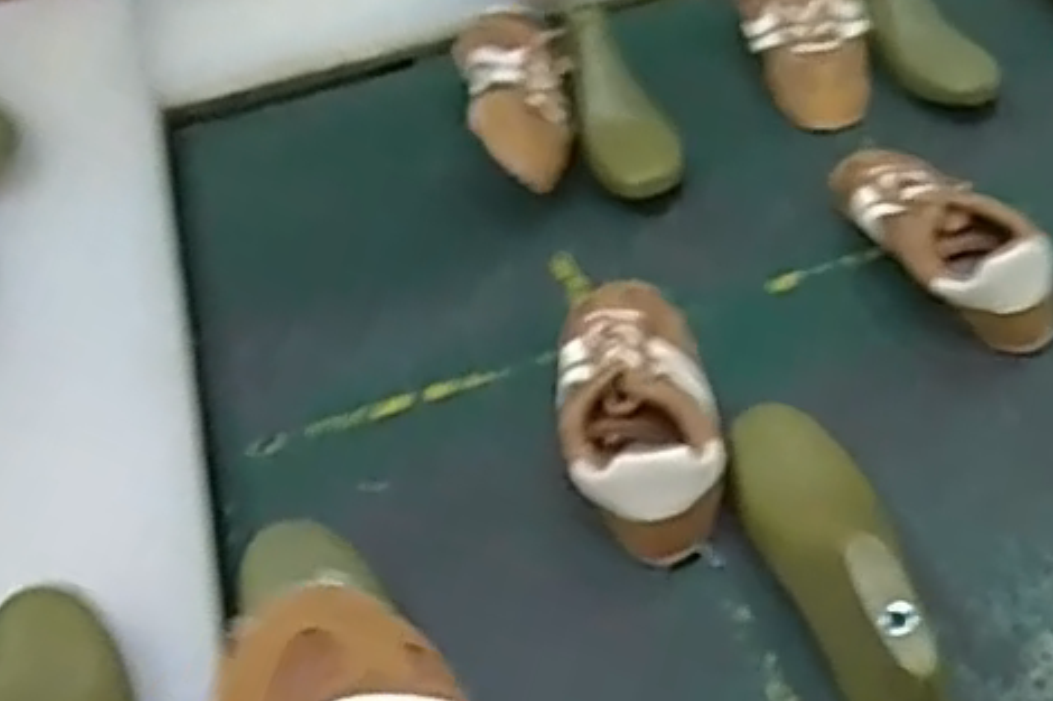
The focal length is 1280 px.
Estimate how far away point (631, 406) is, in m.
0.78
